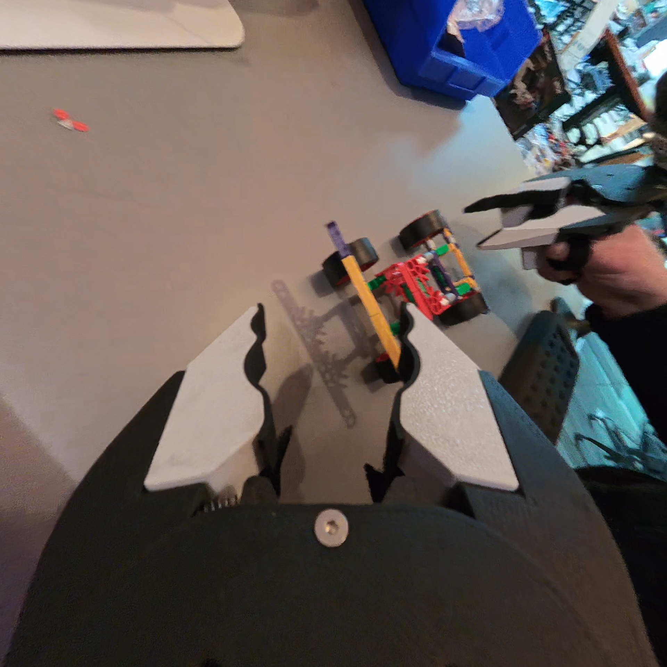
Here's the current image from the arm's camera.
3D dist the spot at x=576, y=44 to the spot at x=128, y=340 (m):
2.337
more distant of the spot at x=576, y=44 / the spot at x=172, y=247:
spot at x=576, y=44
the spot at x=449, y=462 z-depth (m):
0.063
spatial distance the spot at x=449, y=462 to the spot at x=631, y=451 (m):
3.844
